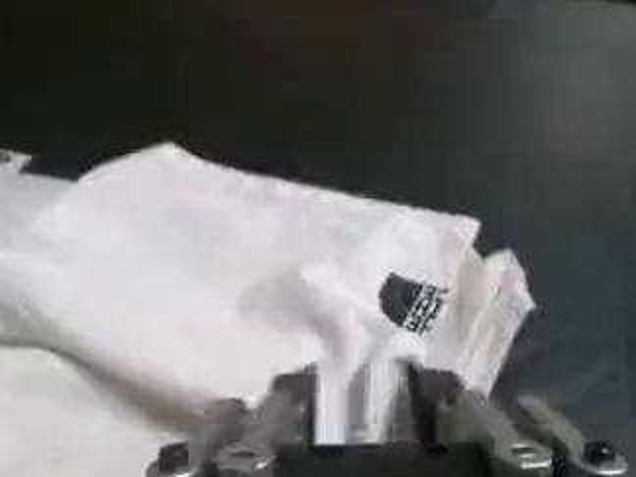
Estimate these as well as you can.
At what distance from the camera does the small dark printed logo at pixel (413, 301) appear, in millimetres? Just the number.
259
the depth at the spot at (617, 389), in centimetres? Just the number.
24.8
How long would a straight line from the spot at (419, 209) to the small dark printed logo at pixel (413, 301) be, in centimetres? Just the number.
5.9
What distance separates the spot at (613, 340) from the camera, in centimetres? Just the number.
26.5
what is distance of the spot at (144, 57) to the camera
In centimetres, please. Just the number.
45.2
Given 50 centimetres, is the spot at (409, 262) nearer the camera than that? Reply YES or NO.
YES
